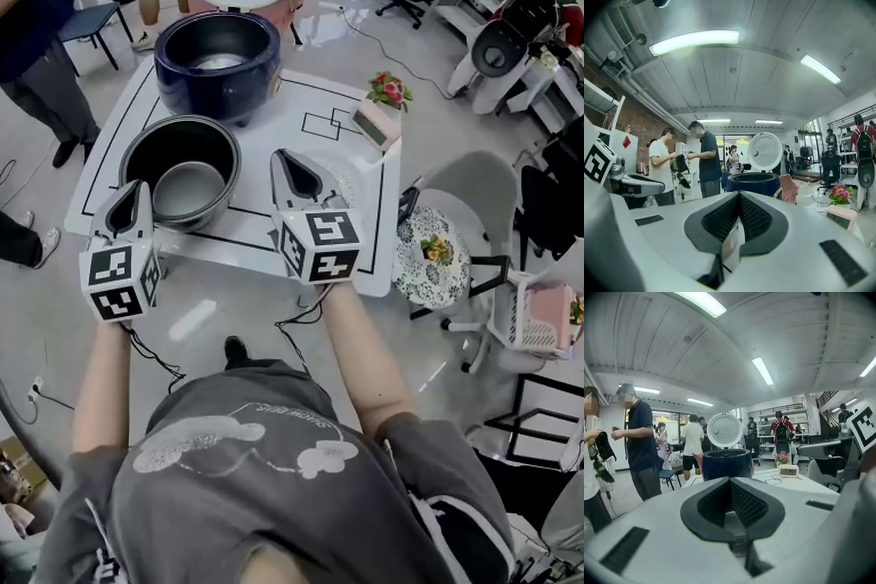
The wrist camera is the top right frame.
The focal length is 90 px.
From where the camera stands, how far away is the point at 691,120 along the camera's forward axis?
3443 mm

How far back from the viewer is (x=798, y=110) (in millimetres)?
2567

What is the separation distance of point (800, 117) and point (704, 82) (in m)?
3.757

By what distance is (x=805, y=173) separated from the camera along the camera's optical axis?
279.4cm

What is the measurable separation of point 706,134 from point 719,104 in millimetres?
1842

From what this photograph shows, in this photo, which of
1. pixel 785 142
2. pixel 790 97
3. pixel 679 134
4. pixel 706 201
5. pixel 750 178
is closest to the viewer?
pixel 706 201

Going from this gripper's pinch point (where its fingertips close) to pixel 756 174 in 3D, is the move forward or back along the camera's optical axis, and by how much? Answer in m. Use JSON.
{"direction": "forward", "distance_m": 0.404}

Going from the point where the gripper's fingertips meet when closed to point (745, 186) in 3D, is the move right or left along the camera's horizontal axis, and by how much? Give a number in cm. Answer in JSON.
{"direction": "right", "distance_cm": 5.4}

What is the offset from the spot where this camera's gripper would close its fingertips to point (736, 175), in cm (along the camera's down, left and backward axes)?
(12.8, -3.5, -40.3)

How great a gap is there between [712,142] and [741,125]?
10.919ft

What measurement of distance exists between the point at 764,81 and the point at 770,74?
0.222 m

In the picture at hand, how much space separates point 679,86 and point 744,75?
1543 mm

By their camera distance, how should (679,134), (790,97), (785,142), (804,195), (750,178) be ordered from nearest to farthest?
(750,178) → (804,195) → (790,97) → (679,134) → (785,142)

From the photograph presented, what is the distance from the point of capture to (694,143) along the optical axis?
403.6 cm

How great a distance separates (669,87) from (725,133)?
3118 millimetres

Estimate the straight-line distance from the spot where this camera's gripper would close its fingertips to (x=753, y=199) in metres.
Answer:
0.029

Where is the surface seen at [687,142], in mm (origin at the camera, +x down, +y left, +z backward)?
(-184, 2073, -4054)

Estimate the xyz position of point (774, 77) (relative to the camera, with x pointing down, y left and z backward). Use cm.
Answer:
(-154.5, -95.3, -147.8)

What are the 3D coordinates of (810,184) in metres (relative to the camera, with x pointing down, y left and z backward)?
(1.356, -2.816, -2.118)

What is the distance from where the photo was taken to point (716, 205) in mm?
74

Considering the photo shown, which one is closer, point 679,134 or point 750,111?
point 750,111

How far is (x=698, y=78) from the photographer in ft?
5.235

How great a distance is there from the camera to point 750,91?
6.627ft

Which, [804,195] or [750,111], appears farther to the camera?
[750,111]

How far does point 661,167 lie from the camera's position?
93.7 centimetres

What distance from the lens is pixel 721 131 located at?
442.8cm
